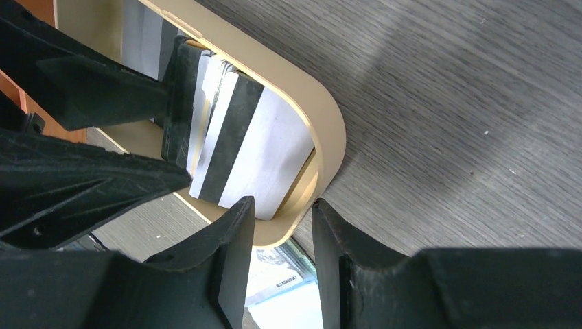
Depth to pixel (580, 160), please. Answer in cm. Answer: 11.8 centimeters
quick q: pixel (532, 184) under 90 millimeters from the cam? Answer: no
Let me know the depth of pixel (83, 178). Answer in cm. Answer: 12.6 centimeters
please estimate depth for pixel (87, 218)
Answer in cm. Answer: 14.4 centimeters
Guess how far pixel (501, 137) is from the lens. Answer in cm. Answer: 12.8 centimeters
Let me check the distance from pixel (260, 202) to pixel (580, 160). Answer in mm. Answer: 150 millimeters
